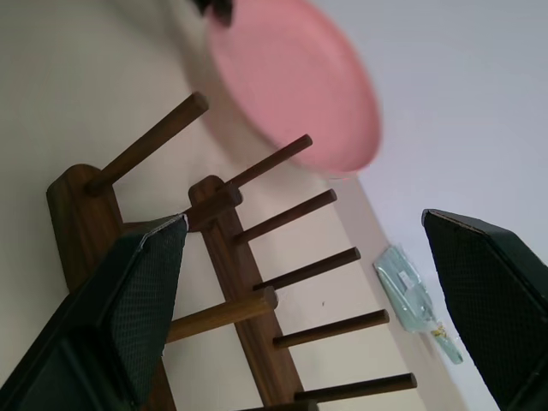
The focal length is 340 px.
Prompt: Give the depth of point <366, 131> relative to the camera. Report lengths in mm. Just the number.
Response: 341

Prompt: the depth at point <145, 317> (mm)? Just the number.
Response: 70

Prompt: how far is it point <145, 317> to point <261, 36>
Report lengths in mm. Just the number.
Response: 309

